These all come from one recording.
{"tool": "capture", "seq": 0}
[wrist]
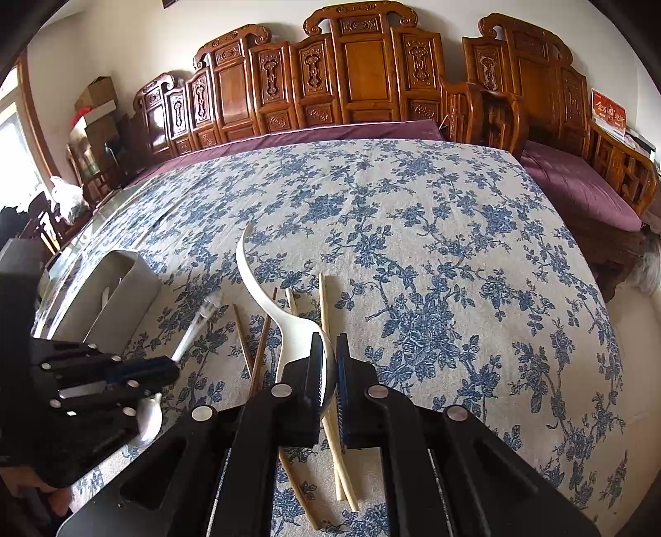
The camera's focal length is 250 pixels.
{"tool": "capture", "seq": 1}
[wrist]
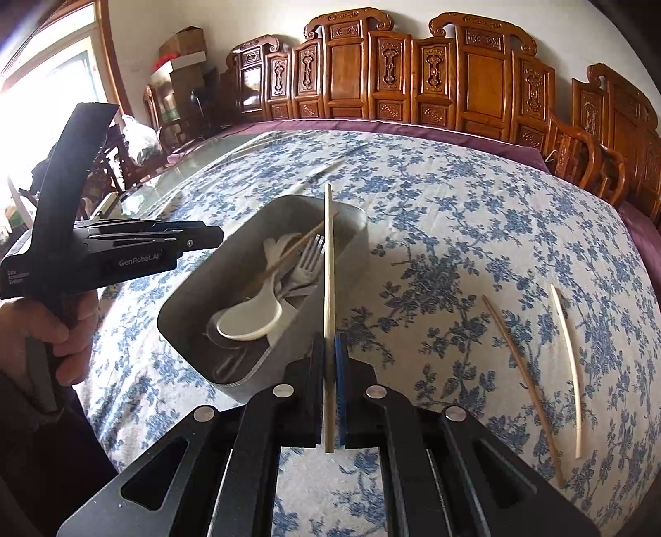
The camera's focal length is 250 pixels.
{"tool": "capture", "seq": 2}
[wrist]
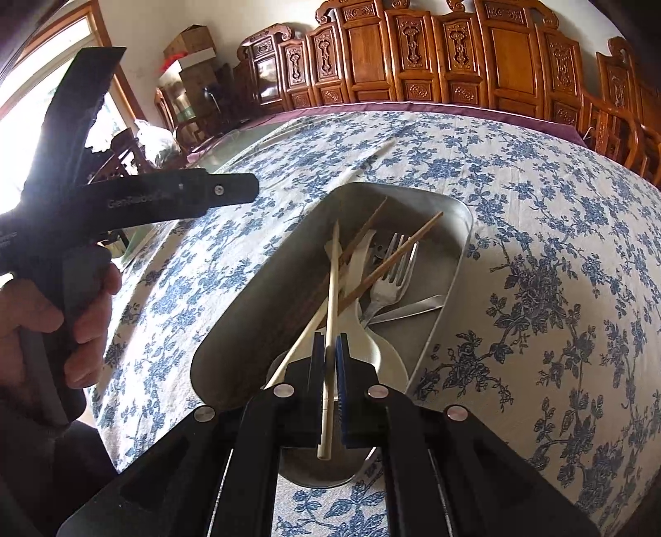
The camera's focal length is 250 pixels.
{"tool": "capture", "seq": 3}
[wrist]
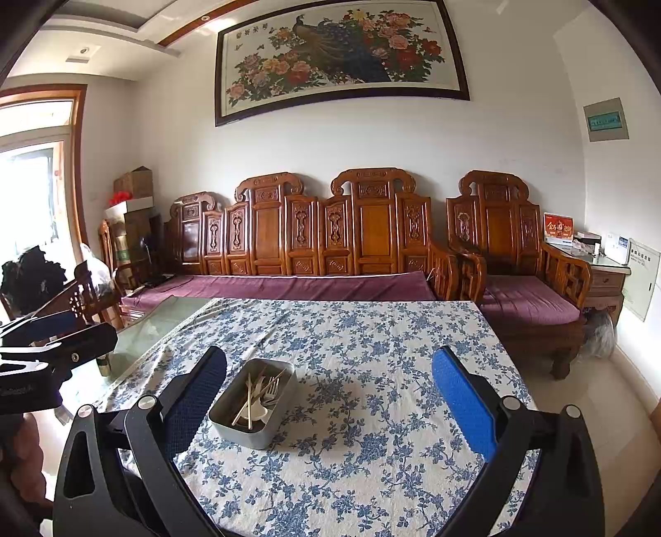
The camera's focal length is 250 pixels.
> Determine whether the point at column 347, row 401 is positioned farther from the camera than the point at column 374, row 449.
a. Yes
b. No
a. Yes
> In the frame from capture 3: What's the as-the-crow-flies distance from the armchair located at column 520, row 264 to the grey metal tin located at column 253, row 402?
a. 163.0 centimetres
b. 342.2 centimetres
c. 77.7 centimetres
a. 163.0 centimetres
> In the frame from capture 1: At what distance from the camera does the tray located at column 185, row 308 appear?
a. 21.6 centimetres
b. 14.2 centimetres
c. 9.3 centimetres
a. 21.6 centimetres
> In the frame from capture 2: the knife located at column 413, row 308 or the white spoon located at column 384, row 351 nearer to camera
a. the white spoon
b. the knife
a. the white spoon
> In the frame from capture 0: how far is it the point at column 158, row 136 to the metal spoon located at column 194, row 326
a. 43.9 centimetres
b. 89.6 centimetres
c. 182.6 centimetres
c. 182.6 centimetres
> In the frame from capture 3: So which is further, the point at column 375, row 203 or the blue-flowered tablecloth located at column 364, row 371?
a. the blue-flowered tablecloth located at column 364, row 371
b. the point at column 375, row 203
b. the point at column 375, row 203
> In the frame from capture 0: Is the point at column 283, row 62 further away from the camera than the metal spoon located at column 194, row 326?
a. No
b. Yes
b. Yes
